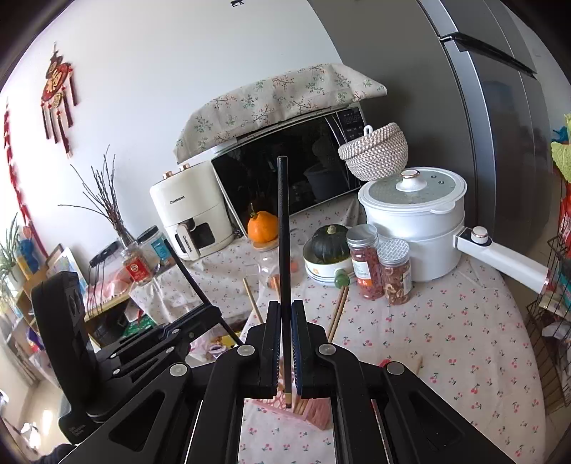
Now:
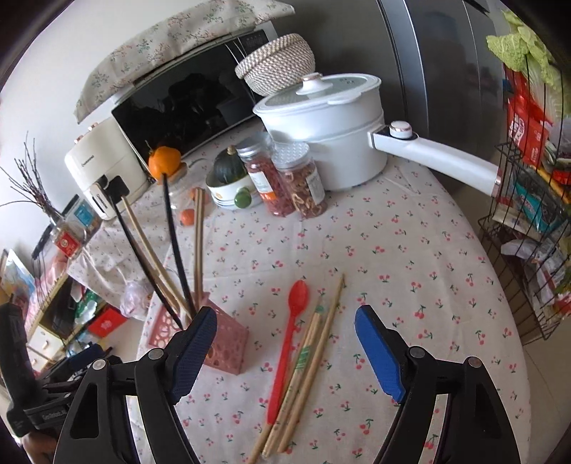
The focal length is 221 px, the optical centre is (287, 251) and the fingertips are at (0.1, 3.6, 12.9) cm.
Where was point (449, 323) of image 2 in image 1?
[494, 397]
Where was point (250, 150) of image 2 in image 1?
[360, 243]
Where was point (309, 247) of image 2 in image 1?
[395, 331]
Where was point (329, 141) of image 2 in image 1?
[424, 241]
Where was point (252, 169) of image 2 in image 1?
[357, 257]
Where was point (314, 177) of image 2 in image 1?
[409, 273]
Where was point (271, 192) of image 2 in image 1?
[368, 279]
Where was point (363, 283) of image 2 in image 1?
[436, 365]
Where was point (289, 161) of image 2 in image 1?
[393, 259]
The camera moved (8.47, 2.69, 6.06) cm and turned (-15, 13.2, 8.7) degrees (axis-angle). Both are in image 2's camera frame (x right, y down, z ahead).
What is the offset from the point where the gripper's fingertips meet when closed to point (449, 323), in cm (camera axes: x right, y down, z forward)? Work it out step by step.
Same point in image 1: (494, 397)
Lens distortion: too large to triangulate
Estimated depth ≈ 19.2 cm
Right of the camera ≈ 18.5 cm
Down from the camera ≈ 8.2 cm
Offset = (right, down, depth) − fingertips = (18.5, 8.2, 19.2) − (0.1, 3.6, 12.9) = (18.4, 4.6, 6.3) cm
Would closing now pinch that exact spot? no
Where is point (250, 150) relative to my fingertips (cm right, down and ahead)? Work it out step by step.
Same point in image 1: (360, 243)
Lens distortion: too large to triangulate
Estimated depth ≈ 30.0 cm
Right of the camera ≈ -5.5 cm
Down from the camera ≈ -15.0 cm
Offset = (right, down, depth) − fingertips = (-5.5, -15.0, 30.0) − (0.1, 3.6, 12.9) = (-5.6, -18.6, 17.1) cm
Would closing now pinch that exact spot? no
